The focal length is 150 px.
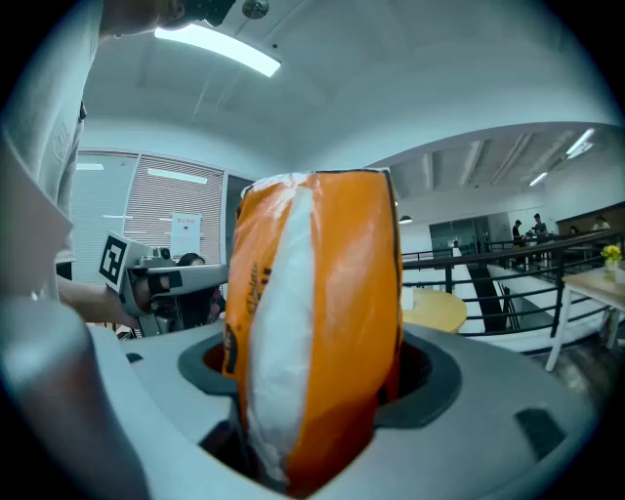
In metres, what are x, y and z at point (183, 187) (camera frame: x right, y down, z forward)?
(-1.448, -0.690, 1.270)

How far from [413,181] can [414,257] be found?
295.8 centimetres

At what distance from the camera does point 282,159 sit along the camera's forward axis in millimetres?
2371

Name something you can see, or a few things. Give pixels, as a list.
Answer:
- packet [312,312]

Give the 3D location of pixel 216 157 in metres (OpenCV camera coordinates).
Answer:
(-1.280, -1.212, 1.581)

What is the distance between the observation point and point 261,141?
208.9 centimetres

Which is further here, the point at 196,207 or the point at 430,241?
the point at 430,241

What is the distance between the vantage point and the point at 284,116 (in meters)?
2.11

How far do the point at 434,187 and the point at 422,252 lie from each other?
8.334 ft

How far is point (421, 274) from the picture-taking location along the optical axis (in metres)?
4.98

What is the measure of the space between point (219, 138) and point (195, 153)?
451 mm

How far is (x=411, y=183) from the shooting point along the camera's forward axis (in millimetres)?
4234

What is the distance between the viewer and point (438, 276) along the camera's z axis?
450.1cm

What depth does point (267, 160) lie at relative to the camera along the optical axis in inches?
84.61

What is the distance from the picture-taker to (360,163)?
5.139 ft

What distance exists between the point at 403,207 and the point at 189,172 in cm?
667.9

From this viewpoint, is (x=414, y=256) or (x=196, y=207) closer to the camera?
(x=196, y=207)

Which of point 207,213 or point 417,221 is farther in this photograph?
point 417,221
